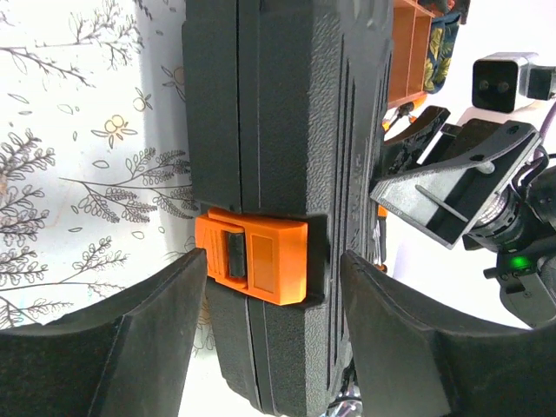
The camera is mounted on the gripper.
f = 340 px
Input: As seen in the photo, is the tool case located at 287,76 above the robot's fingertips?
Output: Yes.
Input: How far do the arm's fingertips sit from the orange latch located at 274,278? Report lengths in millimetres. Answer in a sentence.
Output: The distance separating the orange latch located at 274,278 from the fingertips is 15 mm.
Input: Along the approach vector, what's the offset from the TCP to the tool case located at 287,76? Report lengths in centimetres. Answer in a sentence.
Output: The remaining forward travel before the fingers are even with the tool case located at 287,76 is 2.9 cm.
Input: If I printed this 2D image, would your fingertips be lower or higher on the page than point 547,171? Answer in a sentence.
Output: The fingertips are lower in the 2D image.
